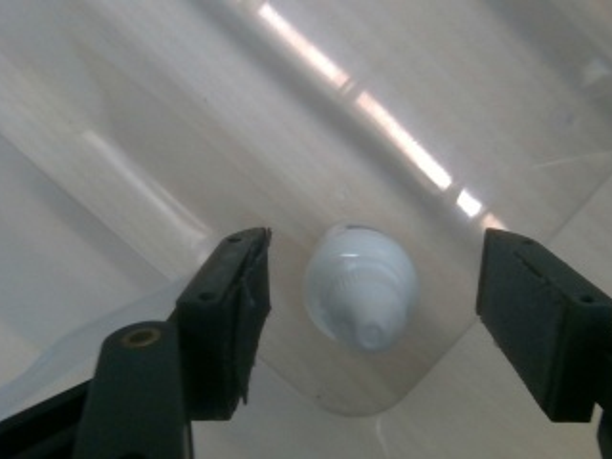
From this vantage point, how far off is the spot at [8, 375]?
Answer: 17.4 centimeters
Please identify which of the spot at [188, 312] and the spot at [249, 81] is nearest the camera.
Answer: the spot at [188, 312]
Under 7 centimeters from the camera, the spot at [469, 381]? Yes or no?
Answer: no
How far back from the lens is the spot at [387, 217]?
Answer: 15.9 centimeters
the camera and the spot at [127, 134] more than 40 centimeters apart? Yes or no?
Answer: no
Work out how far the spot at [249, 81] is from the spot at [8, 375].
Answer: 15.1 centimeters
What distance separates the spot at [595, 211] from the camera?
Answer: 15.5 centimeters
